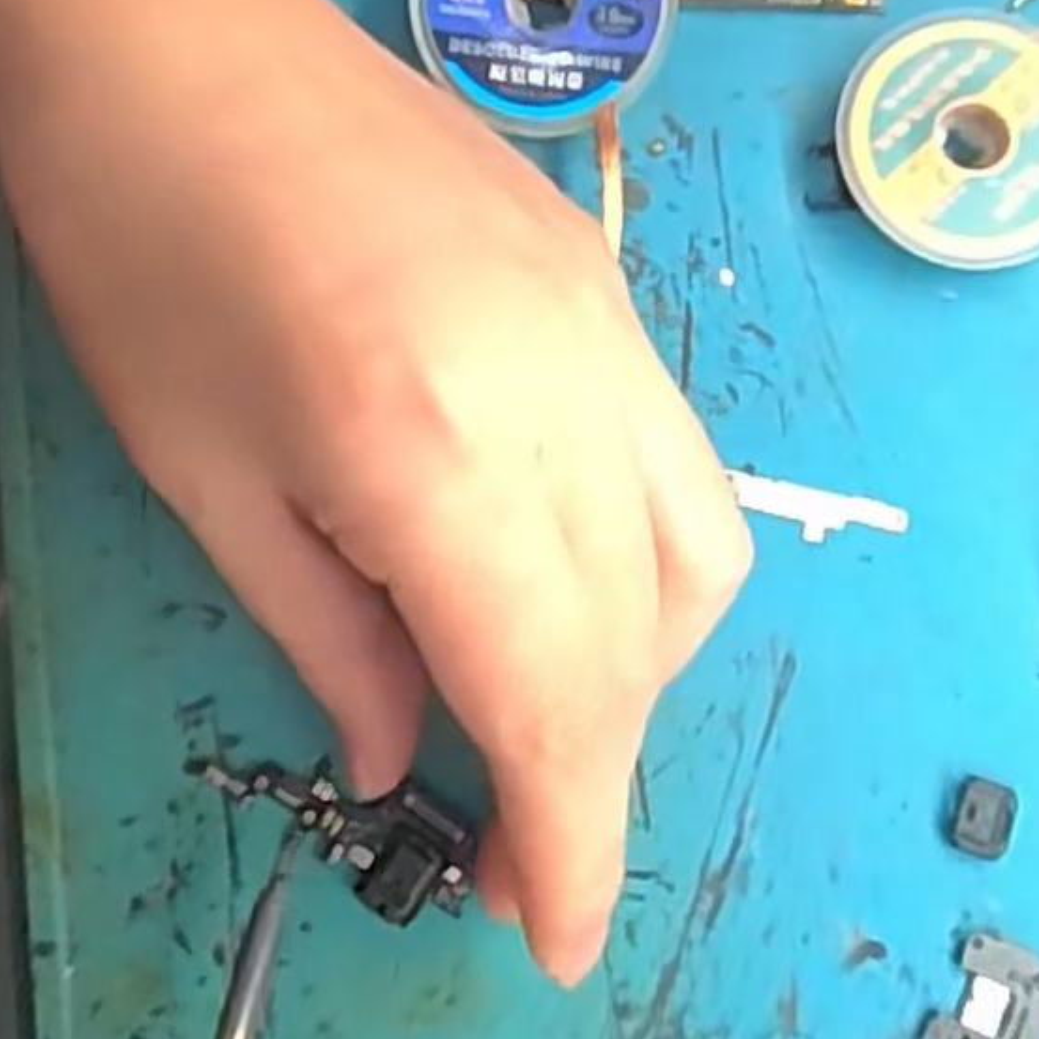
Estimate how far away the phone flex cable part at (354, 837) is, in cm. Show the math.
Opposite edges: (198, 759), (410, 924)
True size ≈ 4.4 cm
Apparent size = √((410 - 198)² + (924 - 759)²) = 269 px
Focal length ≈ 1280 px
Distance = focal length · true size / apparent size = 1280 · 4.4 / 269 = 20.9 cm
